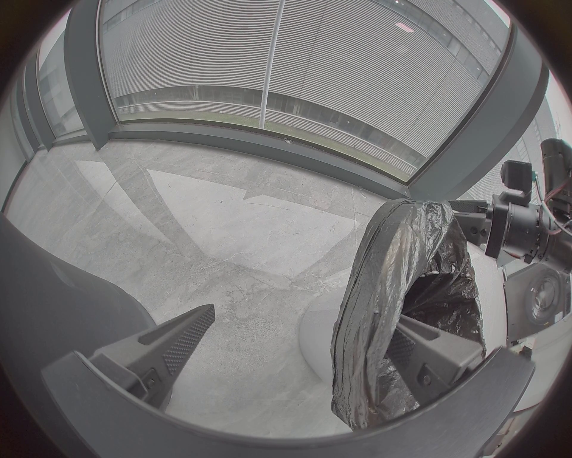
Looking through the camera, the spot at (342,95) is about 35.5 cm away.
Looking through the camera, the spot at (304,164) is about 47.9 cm away.
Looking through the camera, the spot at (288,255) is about 34.1 cm away.
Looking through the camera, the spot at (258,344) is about 24.6 cm away.
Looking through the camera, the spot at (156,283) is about 24.8 cm away.
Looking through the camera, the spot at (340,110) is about 38.4 cm away.
